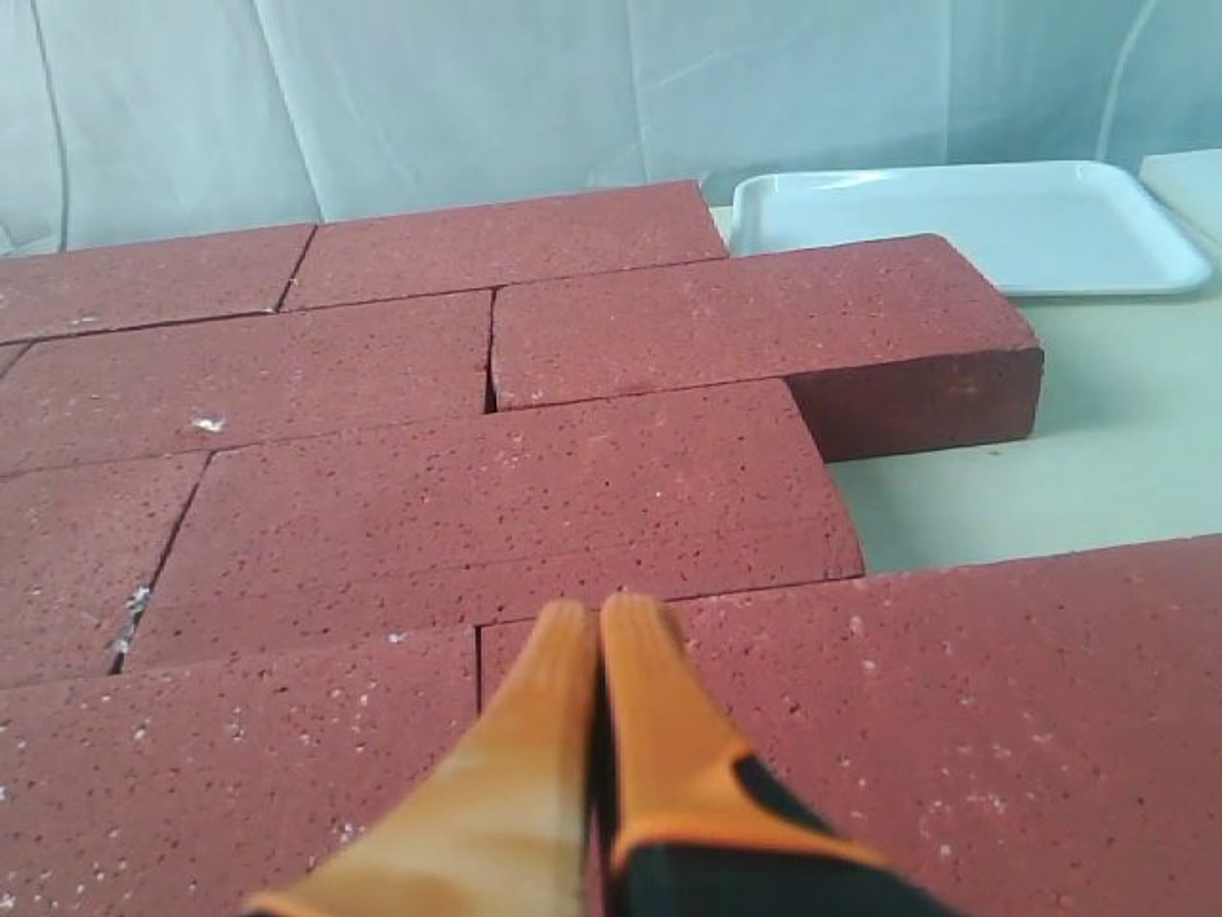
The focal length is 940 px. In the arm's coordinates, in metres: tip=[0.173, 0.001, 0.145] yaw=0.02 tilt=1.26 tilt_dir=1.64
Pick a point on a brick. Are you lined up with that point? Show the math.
Brick: pixel (902, 354)
Going straight down, the gripper lands: below the picture
Gap right in the picture ≈ 0.110 m
Gap up in the picture ≈ 0.255 m
Picture right, in the arm's axes = (cos(yaw), sin(yaw)) = (cos(0.02), sin(0.02)) = (1.000, 0.020)
Picture up, in the arm's axes = (-sin(yaw), cos(yaw)) = (-0.020, 1.000)
Move = gap right × picture right + gap up × picture up = 0.110 × (1.000, 0.020) + 0.255 × (-0.020, 1.000) = (0.105, 0.257) m
New position = tip + move = (0.173, 0.001) + (0.105, 0.257) = (0.278, 0.258) m
Length of the move = √(0.105² + 0.257²) = 0.278 m
Lined up (within 0.02 m)? 0.278 ≥ 0.02, so no
